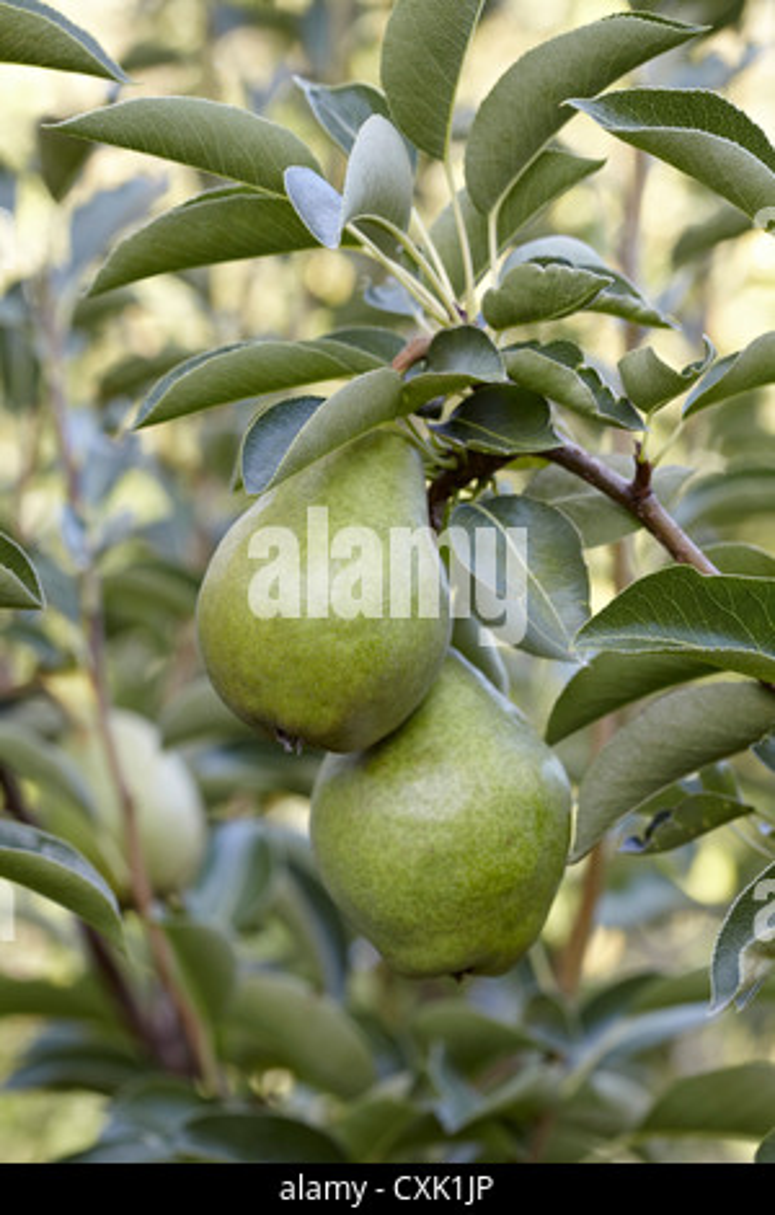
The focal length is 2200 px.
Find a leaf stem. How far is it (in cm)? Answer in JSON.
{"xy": [463, 241], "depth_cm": 60.4}
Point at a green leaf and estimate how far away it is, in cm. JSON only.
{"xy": [200, 138], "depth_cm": 56.3}
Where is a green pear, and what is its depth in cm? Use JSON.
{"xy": [445, 833], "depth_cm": 58.2}
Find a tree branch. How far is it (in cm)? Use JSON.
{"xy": [592, 476], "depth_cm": 58.5}
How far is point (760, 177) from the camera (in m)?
0.54
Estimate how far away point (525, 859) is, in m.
0.59
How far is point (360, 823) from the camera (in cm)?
59.0
